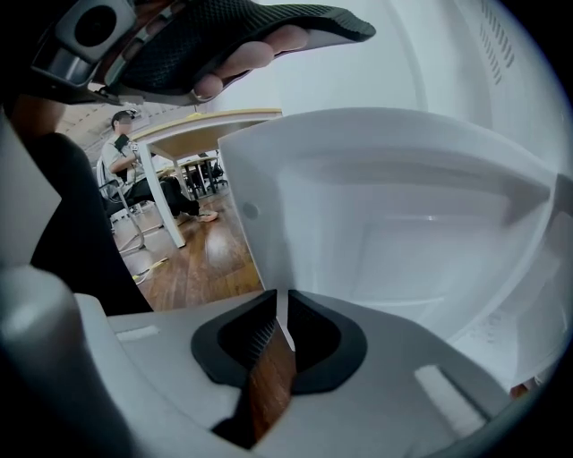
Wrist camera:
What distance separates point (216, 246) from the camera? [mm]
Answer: 705 millimetres.
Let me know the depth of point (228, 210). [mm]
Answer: 1262 millimetres.
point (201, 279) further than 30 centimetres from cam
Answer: Yes.
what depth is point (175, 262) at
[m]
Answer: 0.604 metres.
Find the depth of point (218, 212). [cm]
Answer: 126.2 centimetres.
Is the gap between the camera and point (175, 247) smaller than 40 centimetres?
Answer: No.
